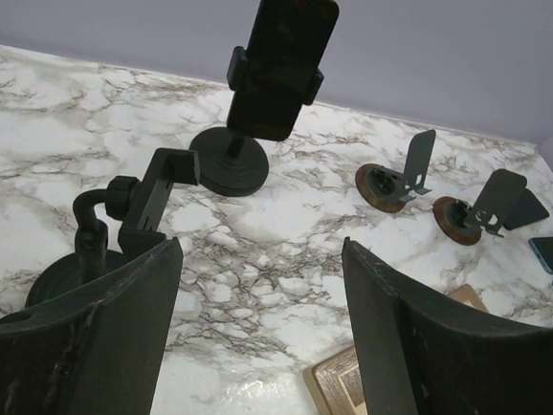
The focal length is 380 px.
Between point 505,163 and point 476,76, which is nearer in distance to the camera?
point 476,76

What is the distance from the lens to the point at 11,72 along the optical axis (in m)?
0.47

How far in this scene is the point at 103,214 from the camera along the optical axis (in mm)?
414

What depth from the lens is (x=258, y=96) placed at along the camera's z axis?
36.2 cm

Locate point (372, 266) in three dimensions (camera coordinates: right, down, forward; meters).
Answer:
(0.029, 0.018, 0.112)

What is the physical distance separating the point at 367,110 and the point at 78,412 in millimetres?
720

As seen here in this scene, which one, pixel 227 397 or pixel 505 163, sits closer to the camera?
pixel 227 397

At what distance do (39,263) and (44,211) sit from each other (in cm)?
5.9

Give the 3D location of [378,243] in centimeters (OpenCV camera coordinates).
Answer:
(14.7, 5.2, 54.2)

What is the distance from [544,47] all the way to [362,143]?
0.38 meters

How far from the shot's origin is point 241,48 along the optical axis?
336 mm

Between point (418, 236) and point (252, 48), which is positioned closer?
point (252, 48)

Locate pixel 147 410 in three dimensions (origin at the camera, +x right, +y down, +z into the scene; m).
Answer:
(-0.039, 0.062, 0.114)

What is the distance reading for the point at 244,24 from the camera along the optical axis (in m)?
0.54

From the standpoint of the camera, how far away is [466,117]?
0.79m

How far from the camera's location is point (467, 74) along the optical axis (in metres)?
0.69

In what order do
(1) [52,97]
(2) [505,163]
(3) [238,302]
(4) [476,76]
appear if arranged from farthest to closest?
(2) [505,163] → (4) [476,76] → (1) [52,97] → (3) [238,302]

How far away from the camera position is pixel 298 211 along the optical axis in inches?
20.42

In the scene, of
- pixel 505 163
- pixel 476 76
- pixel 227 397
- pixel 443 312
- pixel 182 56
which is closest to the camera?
pixel 443 312

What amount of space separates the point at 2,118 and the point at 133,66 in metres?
0.20

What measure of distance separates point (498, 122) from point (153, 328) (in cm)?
91.9

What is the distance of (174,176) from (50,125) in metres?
0.31

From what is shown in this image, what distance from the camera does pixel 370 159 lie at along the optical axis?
64.1cm
